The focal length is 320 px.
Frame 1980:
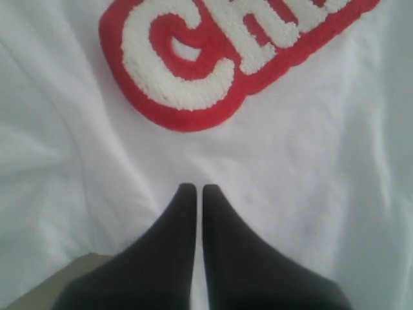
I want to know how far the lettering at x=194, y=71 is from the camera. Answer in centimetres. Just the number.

17.6

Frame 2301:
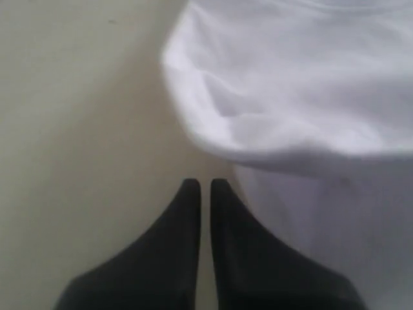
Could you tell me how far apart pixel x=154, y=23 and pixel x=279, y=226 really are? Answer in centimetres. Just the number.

12.6

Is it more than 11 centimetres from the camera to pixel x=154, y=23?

yes

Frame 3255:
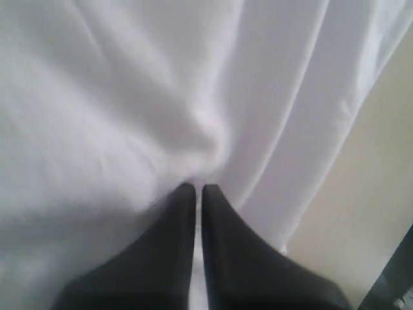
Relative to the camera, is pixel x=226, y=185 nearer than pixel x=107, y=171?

no

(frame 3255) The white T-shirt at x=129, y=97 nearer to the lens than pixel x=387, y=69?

yes

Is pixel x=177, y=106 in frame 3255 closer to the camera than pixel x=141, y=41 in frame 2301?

yes

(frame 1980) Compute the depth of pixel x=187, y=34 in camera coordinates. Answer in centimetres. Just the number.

18.0

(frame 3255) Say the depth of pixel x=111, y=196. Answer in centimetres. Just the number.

11.5

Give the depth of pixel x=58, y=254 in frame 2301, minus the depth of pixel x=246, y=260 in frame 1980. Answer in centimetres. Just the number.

7.9

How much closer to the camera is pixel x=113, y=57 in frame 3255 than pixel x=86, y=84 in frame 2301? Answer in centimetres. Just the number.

7.0

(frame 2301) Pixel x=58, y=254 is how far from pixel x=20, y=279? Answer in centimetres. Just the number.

2.1

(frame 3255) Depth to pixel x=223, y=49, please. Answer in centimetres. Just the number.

13.0

